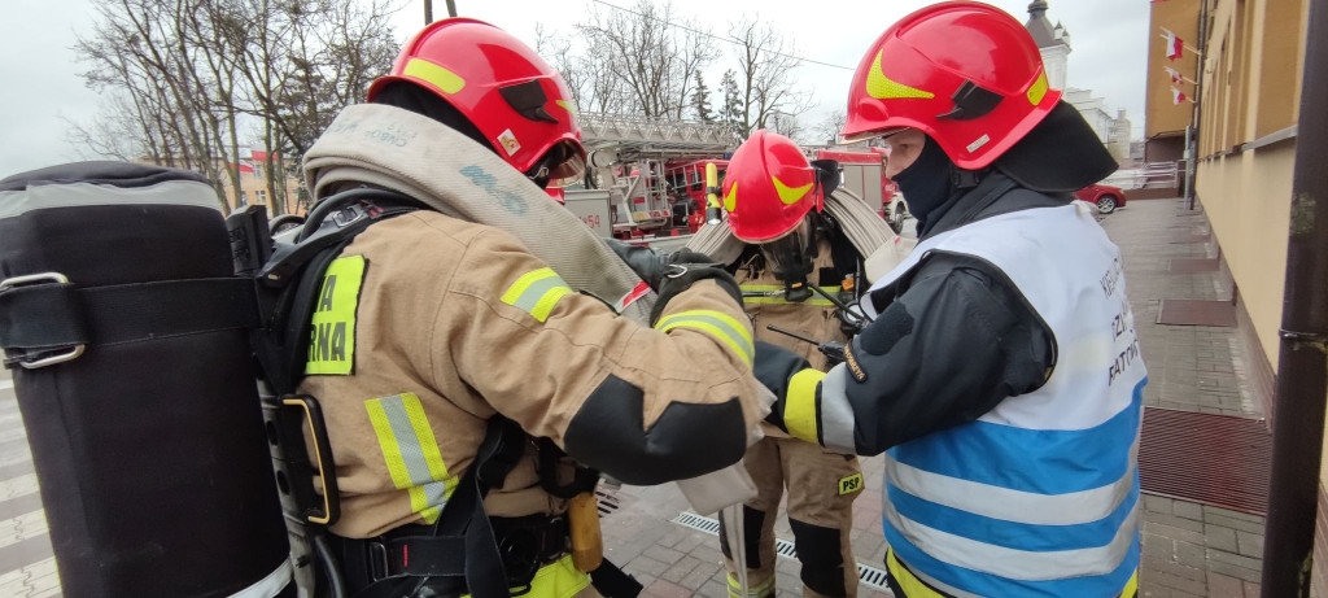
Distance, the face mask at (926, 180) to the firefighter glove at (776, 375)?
399 mm
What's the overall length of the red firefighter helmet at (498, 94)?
292 mm
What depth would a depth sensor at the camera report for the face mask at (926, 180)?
1211 mm
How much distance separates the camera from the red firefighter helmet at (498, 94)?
1071 mm
